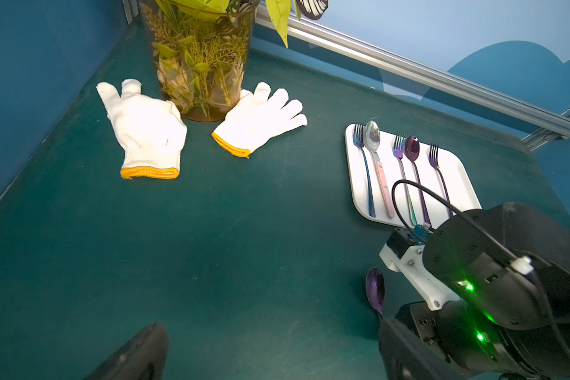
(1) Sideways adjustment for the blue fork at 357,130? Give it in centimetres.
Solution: 17.3 right
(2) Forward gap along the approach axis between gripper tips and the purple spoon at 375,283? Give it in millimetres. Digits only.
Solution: 160
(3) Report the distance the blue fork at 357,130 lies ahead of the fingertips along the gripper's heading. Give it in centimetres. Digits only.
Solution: 39.9
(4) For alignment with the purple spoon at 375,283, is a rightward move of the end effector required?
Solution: Yes.
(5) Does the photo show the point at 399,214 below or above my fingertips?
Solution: Above.
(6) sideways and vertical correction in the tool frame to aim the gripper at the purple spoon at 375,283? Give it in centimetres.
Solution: 14.1 right / 15.9 down
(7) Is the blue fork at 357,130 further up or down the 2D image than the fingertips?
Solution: Up.
